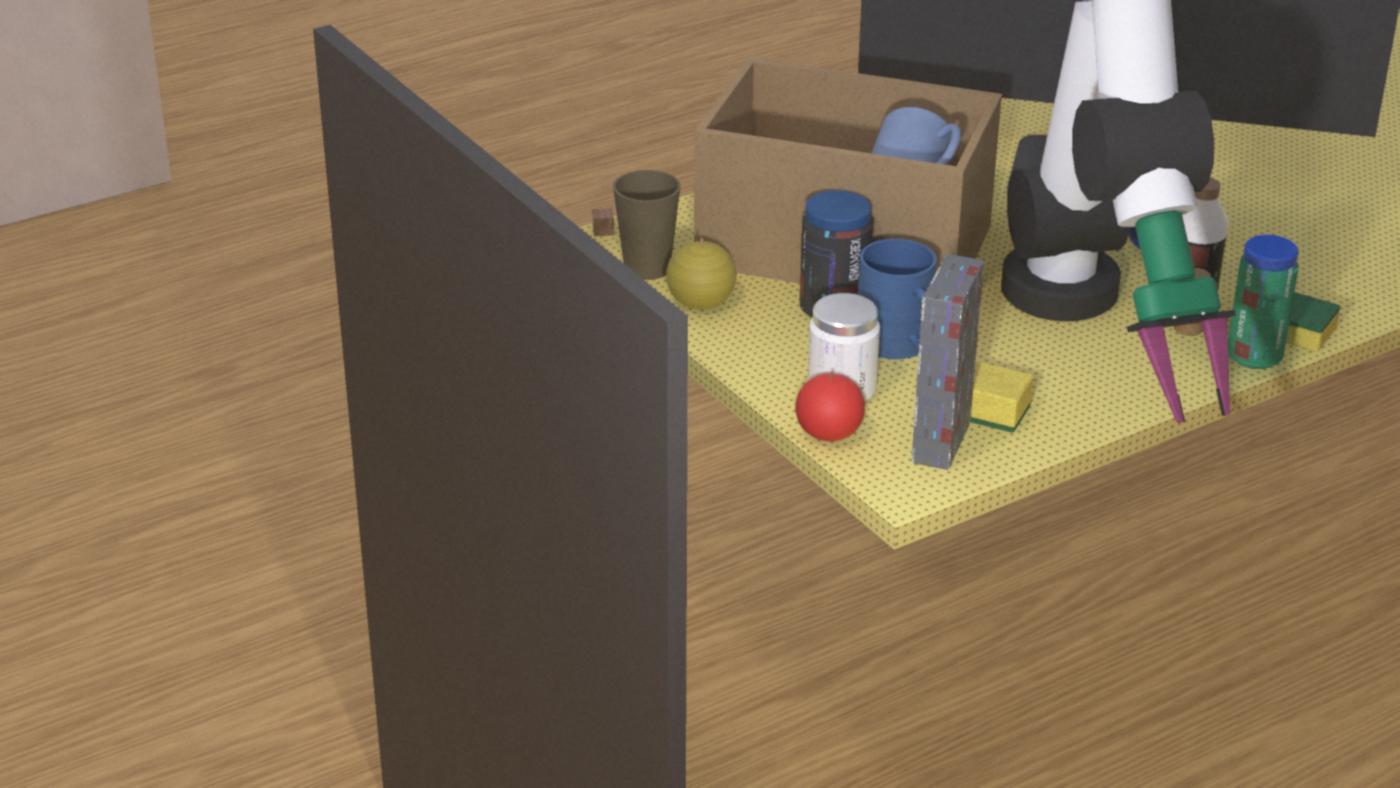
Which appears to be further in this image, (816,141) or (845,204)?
(816,141)

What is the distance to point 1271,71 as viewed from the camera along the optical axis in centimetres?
266.3

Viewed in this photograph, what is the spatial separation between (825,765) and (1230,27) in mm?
1084

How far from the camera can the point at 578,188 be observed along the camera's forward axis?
4.375m

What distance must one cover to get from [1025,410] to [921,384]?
6.83 inches

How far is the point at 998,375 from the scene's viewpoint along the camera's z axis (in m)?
2.344

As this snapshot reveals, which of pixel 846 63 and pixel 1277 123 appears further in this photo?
pixel 846 63

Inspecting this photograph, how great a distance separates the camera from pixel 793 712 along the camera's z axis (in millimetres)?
3115

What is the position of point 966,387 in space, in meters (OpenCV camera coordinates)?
(0.264, -0.006, 2.276)

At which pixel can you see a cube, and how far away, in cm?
(603, 222), 265.4 cm

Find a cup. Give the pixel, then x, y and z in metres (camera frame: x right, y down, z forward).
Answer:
[647,220], at (-0.058, -0.191, 2.528)

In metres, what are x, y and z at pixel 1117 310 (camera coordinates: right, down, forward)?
(0.460, -0.092, 2.530)

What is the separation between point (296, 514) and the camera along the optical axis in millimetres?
3489

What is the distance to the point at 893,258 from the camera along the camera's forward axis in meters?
2.464

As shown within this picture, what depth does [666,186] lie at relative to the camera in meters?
2.572

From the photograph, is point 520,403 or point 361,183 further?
point 361,183

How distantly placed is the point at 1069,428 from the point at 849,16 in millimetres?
2858

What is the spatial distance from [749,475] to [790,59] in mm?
1537

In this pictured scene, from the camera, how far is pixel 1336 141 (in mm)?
2879
